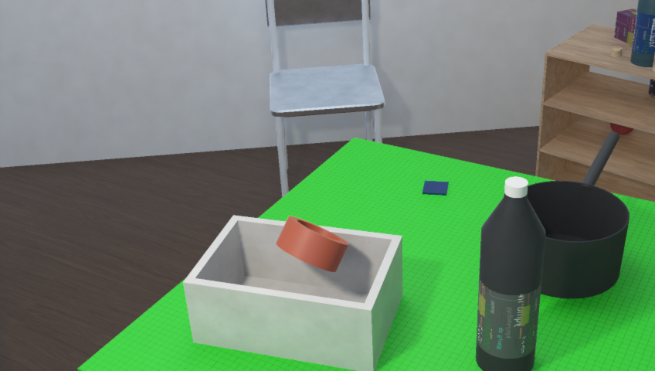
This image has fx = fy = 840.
the bottle at pixel (510, 282) vs the tile at pixel (435, 188) closest: the bottle
the surface at (387, 183) depth estimate: 1.8 meters
front-most of the surface at (267, 318), the pot at pixel (581, 222): the surface at (267, 318)
the surface at (262, 345) observed depth: 1.3 meters
distant one of the surface at (266, 222), the surface at (341, 195): the surface at (341, 195)
the surface at (634, 318) camera range: 1.3 meters
the surface at (652, 301) z distance from camera: 1.4 meters
